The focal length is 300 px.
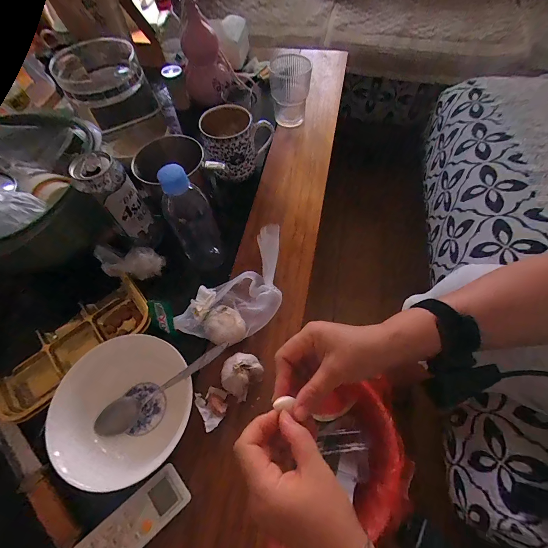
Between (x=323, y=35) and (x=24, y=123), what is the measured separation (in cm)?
83.0

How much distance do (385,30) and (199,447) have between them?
3.810 feet

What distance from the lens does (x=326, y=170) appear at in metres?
0.609

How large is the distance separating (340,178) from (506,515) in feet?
2.639

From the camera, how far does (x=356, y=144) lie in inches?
43.98

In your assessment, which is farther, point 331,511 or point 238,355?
point 238,355

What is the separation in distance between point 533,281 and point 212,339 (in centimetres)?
37.2

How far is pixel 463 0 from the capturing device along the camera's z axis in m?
0.781

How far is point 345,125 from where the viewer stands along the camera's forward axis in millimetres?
1055

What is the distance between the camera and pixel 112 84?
50.0 centimetres

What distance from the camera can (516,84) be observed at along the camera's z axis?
0.685m

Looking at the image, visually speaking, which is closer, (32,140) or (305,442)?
(305,442)

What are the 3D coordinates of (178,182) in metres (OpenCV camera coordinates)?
(-0.115, -0.110, 0.360)

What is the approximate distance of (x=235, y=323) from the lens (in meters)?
0.408

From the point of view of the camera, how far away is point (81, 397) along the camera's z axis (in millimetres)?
367

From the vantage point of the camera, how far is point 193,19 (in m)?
0.604

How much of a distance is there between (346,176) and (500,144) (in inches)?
15.02

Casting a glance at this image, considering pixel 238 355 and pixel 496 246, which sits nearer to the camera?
pixel 238 355

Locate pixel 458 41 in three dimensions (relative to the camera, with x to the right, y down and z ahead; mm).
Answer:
(487, -615, 788)

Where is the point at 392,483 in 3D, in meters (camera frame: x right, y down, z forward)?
(0.173, 0.305, 0.435)

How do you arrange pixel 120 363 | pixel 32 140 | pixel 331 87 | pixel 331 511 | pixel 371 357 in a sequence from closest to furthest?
pixel 331 511 → pixel 371 357 → pixel 120 363 → pixel 32 140 → pixel 331 87

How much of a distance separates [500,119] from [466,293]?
0.555 m

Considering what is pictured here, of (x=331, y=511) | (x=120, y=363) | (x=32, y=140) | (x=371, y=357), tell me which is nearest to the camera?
(x=331, y=511)
